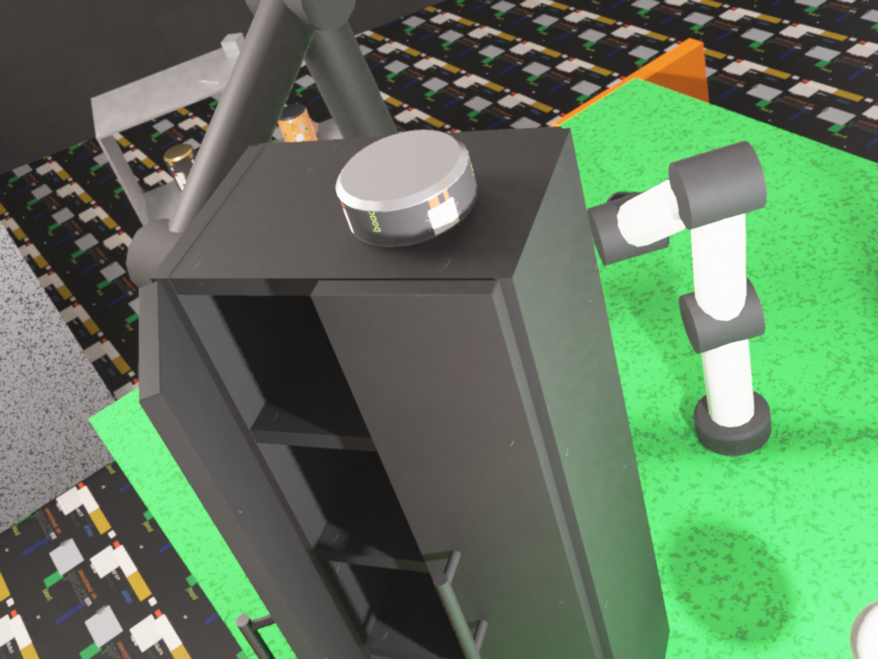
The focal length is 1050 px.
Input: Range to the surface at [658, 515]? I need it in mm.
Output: It's about 1183 millimetres away.
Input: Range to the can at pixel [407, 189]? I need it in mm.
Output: It's about 623 millimetres away.
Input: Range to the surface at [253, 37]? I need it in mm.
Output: It's about 1096 millimetres away.
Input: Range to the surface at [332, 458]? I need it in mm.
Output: It's about 893 millimetres away.
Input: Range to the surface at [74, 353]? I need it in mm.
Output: It's about 2536 millimetres away.
